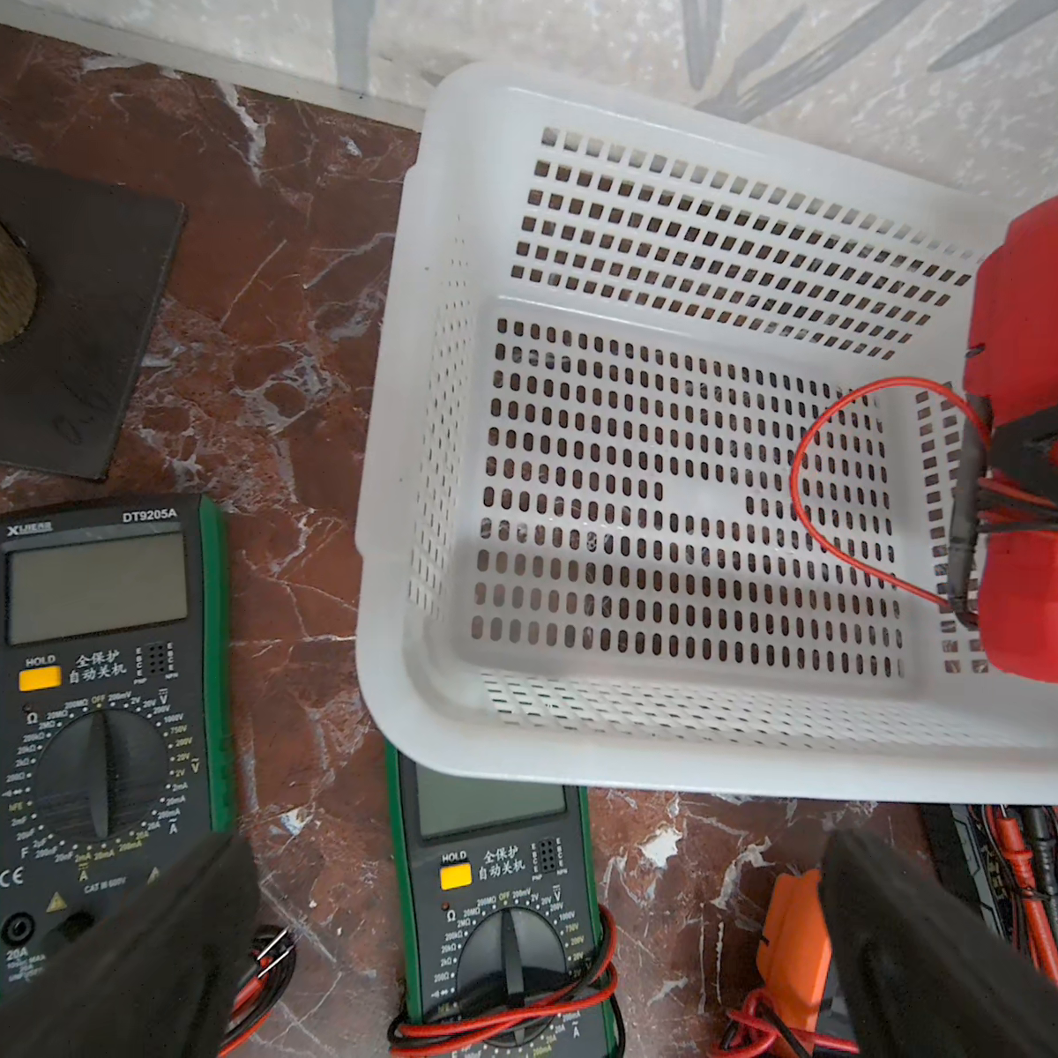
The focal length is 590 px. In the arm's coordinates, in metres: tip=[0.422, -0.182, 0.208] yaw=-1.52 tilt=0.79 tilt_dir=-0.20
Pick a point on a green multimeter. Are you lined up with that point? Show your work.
Green multimeter: at (502, 916)
Spot straight below the gripper: (438, 771)
Gap right in the image ~ 0.027 m
Gap up in the image ~ -0.051 m
Image right, in the arm's axes = (cos(yaw), sin(yaw)) = (cos(-1.52), sin(-1.52)) = (0.051, -0.999)
Image up, in the arm's axes = (-sin(yaw), cos(yaw)) = (0.999, 0.051)
Move = gap right * image right + gap up * image up = 0.027 * (0.051, -0.999) + (-0.051) * (0.999, 0.051) = (-0.050, -0.030) m
Goal = tip + move = (0.422, -0.182) + (-0.050, -0.030) = (0.372, -0.212) m
Length of the move = sqrt((-0.050)**2 + (-0.030)**2) = 0.058 m
Lined up (within 0.02 m)? 0.058 >= 0.02, so no
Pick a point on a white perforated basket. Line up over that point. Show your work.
White perforated basket: at (704, 759)
Spot straight below the gripper: (438, 771)
Gap right in the image ~ 0.081 m
Gap up in the image ~ 0.008 m
Image right, in the arm's axes = (cos(yaw), sin(yaw)) = (cos(-1.52), sin(-1.52)) = (0.051, -0.999)
Image up, in the arm's axes = (-sin(yaw), cos(yaw)) = (0.999, 0.051)
Move = gap right * image right + gap up * image up = 0.081 * (0.051, -0.999) + 0.008 * (0.999, 0.051) = (0.012, -0.081) m
Goal = tip + move = (0.422, -0.182) + (0.012, -0.081) = (0.434, -0.263) m
Length of the move = sqrt(0.012**2 + (-0.081)**2) = 0.082 m
Already lined up (within 0.02 m)? 0.082 >= 0.02, so no
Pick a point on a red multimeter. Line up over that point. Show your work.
Red multimeter: at (1039, 365)
Spot straight below the gripper: (438, 771)
Gap right in the image ~ 0.212 m
Gap up in the image ~ 0.141 m
Image right, in the arm's axes = (cos(yaw), sin(yaw)) = (cos(-1.52), sin(-1.52)) = (0.051, -0.999)
Image up, in the arm's axes = (-sin(yaw), cos(yaw)) = (0.999, 0.051)
Move = gap right * image right + gap up * image up = 0.212 * (0.051, -0.999) + 0.141 * (0.999, 0.051) = (0.152, -0.205) m
Goal = tip + move = (0.422, -0.182) + (0.152, -0.205) = (0.574, -0.387) m
Length of the move = sqrt(0.152**2 + (-0.205)**2) = 0.255 m
Already lined up (within 0.02 m)? 0.255 >= 0.02, so no
